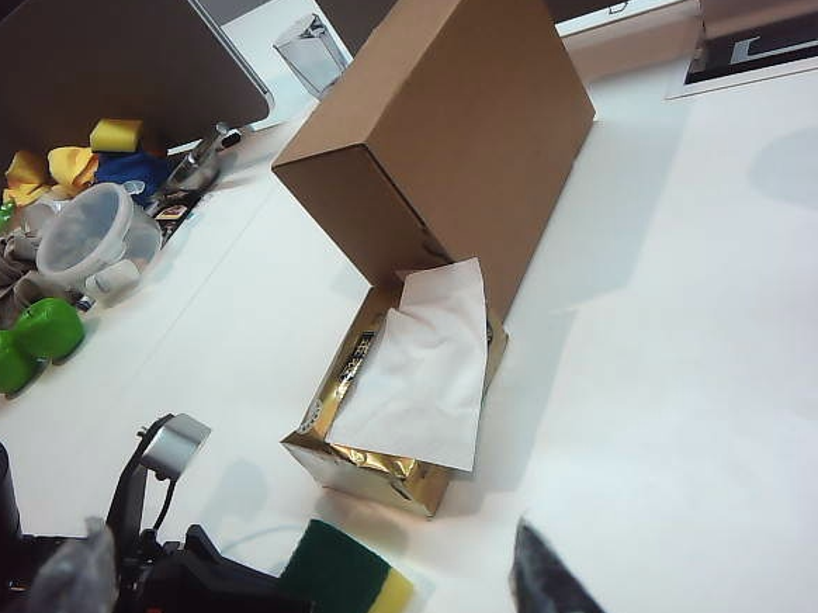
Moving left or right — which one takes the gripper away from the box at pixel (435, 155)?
left
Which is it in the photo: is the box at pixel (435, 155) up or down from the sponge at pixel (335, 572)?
up
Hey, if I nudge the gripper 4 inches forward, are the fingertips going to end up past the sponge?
no
